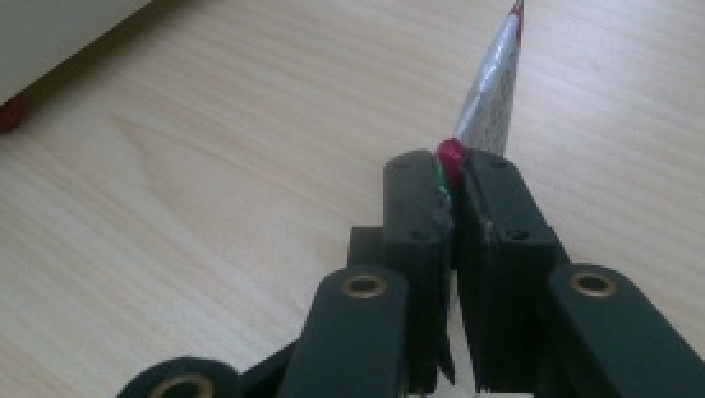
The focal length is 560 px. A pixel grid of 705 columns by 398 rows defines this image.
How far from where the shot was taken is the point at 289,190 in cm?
17.5

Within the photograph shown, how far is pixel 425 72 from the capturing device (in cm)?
21.0

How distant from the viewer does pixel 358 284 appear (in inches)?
2.90

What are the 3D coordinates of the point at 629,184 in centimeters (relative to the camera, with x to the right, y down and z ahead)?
(9.2, -0.5, 17.8)

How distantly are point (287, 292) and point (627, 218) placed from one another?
10.7cm

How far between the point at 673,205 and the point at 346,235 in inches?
4.19

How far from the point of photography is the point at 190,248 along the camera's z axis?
0.16m

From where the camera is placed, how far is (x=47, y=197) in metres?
0.17

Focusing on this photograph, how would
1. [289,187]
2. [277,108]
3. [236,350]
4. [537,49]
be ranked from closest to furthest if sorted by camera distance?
1. [236,350]
2. [289,187]
3. [277,108]
4. [537,49]

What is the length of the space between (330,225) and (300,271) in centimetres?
1.7

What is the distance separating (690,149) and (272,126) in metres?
0.15

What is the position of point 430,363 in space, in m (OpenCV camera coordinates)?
(0.011, 0.023, 0.080)

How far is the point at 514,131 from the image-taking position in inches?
7.57

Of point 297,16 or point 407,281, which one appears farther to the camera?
point 297,16

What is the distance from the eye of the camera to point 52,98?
0.646 feet

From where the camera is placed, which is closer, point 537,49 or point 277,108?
point 277,108

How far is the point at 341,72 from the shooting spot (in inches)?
8.23

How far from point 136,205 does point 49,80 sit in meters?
0.07

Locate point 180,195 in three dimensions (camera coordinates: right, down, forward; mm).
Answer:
(-52, -1, 173)

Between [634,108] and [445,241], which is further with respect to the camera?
[634,108]

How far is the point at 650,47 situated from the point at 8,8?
234mm

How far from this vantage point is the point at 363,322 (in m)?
0.07

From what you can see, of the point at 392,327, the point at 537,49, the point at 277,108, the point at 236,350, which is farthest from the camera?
the point at 537,49
